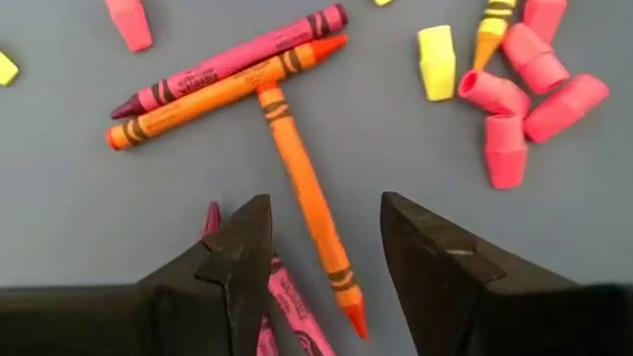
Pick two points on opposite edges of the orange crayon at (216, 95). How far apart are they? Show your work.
Physical size ~ 9.3 cm
Opposite edges: (108, 142), (346, 39)
Size in the image = sqrt((346 - 108)**2 + (142 - 39)**2) = 259 px
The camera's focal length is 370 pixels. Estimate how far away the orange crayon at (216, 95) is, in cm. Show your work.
Depth = focal length * physical size / size in the image = 370 * 9.3 / 259 = 13.3 cm
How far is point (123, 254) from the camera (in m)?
0.133
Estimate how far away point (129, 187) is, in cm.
13.5
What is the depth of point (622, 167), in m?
0.123
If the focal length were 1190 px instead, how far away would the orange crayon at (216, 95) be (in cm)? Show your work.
Depth = focal length * physical size / size in the image = 1190 * 9.3 / 259 = 42.7 cm
